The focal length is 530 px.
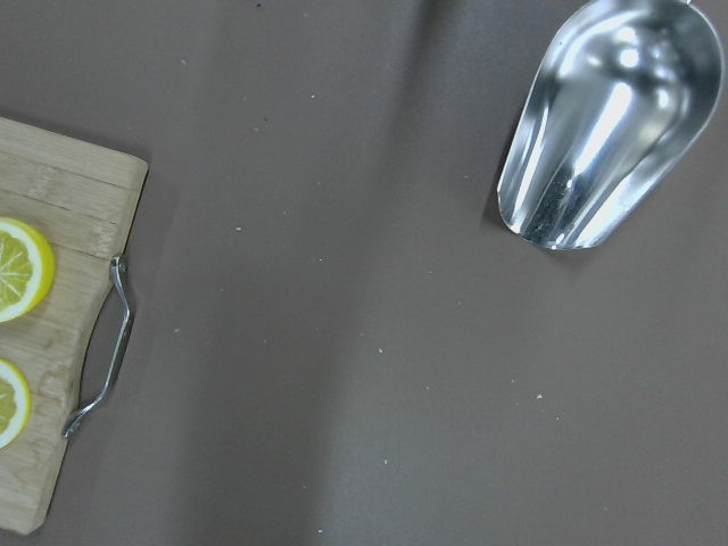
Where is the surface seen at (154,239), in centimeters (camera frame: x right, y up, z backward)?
(-13.5, 2.0, -33.6)

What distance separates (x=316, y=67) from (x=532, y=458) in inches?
11.13

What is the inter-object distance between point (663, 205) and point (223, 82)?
0.290m

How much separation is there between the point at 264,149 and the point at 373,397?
172 millimetres

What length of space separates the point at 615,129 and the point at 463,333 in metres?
0.150

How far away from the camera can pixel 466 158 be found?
1.094ft

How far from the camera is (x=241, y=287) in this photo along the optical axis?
335 millimetres

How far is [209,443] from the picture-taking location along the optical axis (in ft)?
1.094

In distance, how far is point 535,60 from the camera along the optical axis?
1.096 feet

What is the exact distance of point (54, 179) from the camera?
0.321m

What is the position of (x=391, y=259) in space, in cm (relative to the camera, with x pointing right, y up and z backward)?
(1.7, 0.7, -33.3)

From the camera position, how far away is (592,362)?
330mm

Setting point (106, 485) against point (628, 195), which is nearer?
point (628, 195)

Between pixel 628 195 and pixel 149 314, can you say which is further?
pixel 149 314

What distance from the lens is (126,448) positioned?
334mm

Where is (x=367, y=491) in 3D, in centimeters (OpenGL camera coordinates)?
(0.2, -13.9, -33.1)

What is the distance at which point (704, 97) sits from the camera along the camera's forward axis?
29.1 cm

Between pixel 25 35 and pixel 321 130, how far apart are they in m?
0.202

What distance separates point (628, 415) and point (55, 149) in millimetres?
391

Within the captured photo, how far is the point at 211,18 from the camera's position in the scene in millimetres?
337
